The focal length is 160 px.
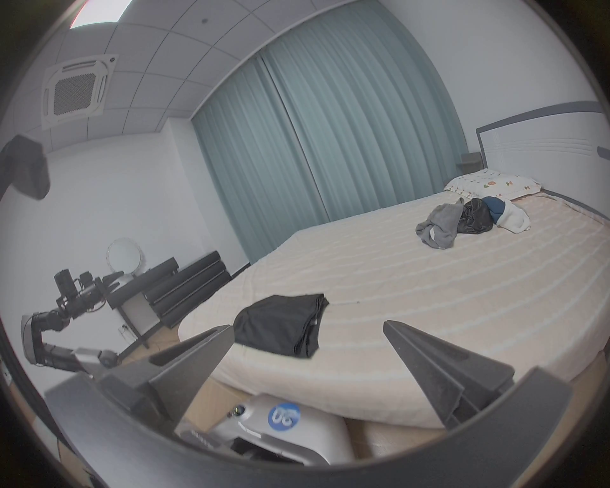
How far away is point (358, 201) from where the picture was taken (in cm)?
171.2

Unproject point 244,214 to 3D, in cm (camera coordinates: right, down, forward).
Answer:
(-93.5, -45.3, 244.7)

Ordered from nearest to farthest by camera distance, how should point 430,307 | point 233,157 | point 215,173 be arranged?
point 430,307, point 233,157, point 215,173

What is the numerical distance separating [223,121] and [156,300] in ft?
8.511

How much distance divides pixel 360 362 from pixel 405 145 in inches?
70.97

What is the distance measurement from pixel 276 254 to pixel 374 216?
2.739 ft

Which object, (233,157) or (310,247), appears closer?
(310,247)

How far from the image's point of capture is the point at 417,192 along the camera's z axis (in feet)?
4.695

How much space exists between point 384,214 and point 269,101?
6.139 feet

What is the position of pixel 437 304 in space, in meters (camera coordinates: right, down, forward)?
(0.315, 0.142, 0.311)

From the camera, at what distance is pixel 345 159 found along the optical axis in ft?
5.211

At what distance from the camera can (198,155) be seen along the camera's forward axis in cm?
223.6

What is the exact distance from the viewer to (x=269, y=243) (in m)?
2.465

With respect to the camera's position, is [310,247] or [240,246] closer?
[310,247]

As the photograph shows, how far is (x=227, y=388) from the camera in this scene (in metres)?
0.475

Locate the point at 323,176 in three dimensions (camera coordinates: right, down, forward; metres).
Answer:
(0.212, -0.758, 1.751)

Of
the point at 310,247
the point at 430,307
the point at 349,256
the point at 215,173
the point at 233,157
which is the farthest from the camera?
the point at 215,173

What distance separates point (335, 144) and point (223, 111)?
179.5cm

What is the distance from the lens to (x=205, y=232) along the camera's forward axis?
230.7cm

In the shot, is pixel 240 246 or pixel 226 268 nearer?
pixel 226 268

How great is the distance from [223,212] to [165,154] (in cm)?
150.5

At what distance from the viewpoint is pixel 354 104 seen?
4.287 feet

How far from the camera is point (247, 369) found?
0.366 m
